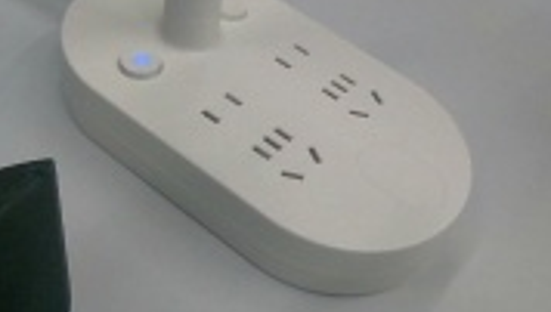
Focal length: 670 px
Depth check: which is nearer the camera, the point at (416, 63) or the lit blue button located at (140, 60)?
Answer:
lit blue button located at (140, 60)
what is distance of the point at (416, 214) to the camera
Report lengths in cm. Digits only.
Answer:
23
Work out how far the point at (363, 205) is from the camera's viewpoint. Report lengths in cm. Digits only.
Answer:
23
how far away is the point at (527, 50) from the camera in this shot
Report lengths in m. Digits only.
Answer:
0.36
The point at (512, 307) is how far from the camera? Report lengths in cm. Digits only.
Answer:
25
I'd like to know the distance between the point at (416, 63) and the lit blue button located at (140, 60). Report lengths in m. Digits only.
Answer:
0.15
